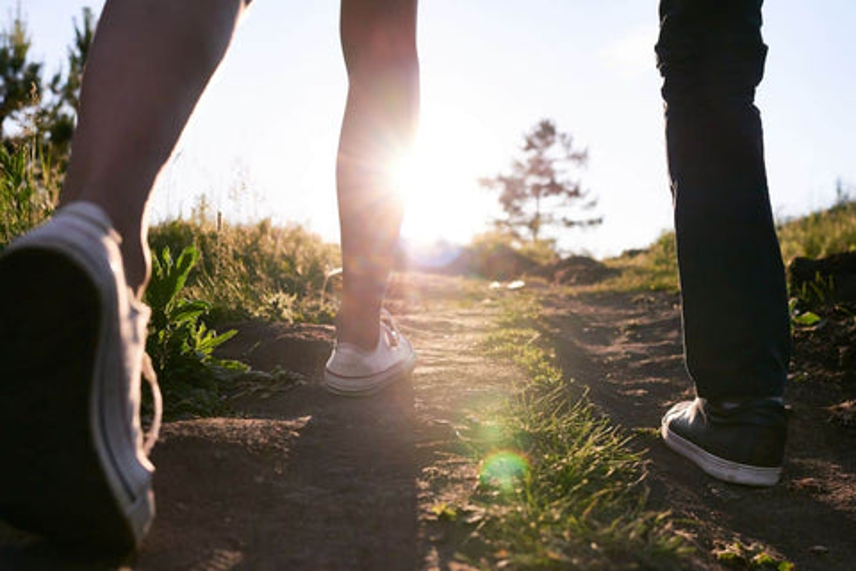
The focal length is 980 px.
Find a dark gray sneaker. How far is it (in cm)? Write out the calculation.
Location: (730, 438)
Edge pixels: (662, 423), (783, 450)
Size in pixels = √((783 - 662)² + (450 - 423)²) = 124 px
Real size ≈ 19.7 cm
Depth = focal length × real size / size in pixels = 980 × 19.7 / 124 = 155.7 cm
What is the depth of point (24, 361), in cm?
107.8
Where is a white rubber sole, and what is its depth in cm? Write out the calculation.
Location: (719, 463)
Edge pixels: (660, 432), (774, 484)
Size in pixels = √((774 - 660)² + (484 - 432)²) = 125 px
Real size ≈ 20.0 cm
Depth = focal length × real size / size in pixels = 980 × 20.0 / 125 = 156.8 cm
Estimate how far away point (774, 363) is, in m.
1.54
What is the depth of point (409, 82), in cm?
175.0
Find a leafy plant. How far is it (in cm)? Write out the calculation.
Location: (184, 339)
Edge pixels: (164, 248), (202, 413)
Size in pixels = √((202 - 164)² + (413 - 248)²) = 169 px
Real size ≈ 30.9 cm
Depth = focal length × real size / size in pixels = 980 × 30.9 / 169 = 179.2 cm
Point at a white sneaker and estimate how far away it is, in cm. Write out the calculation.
Location: (370, 364)
Edge pixels: (325, 386), (409, 343)
Size in pixels = √((409 - 325)² + (386 - 343)²) = 94 px
Real size ≈ 17.0 cm
Depth = focal length × real size / size in pixels = 980 × 17.0 / 94 = 177.2 cm
